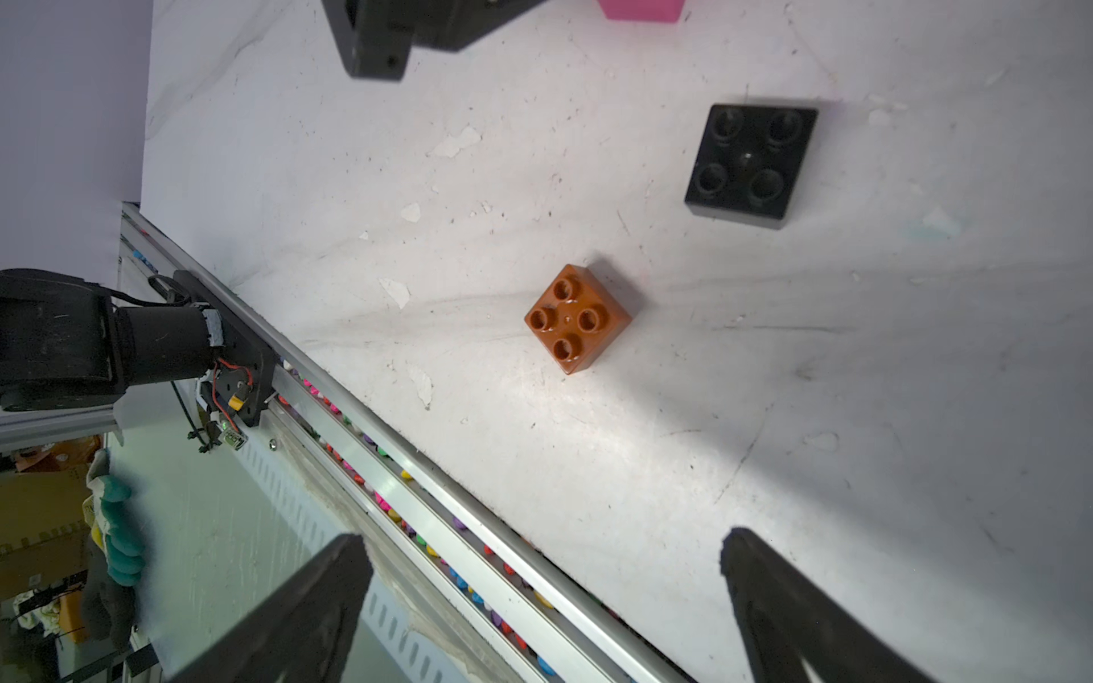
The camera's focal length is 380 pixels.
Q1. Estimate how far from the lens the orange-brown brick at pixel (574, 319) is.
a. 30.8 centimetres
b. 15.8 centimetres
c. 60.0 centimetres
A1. b

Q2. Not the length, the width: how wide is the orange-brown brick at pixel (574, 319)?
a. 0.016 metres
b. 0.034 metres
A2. b

